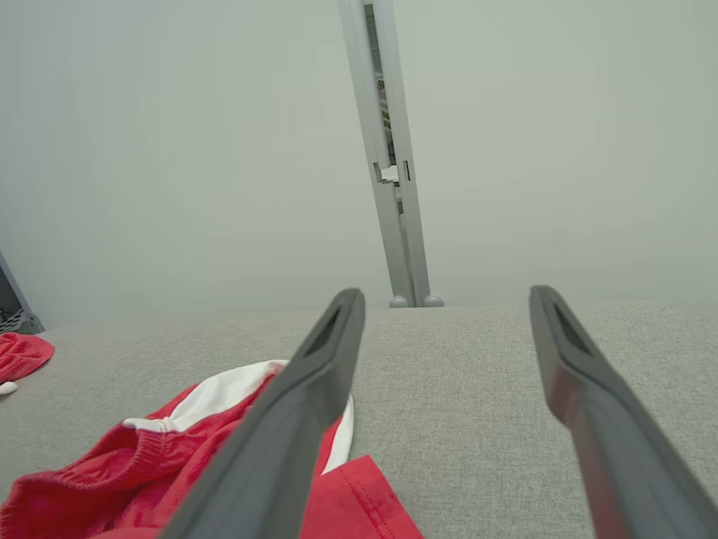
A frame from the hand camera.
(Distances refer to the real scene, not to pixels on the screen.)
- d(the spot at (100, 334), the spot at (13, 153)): 62 cm
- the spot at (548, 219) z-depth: 67 cm
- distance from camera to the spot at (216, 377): 33 cm
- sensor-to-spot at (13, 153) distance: 98 cm
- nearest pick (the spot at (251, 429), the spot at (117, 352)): The spot at (251, 429)
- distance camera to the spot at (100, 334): 61 cm
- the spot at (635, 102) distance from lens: 56 cm
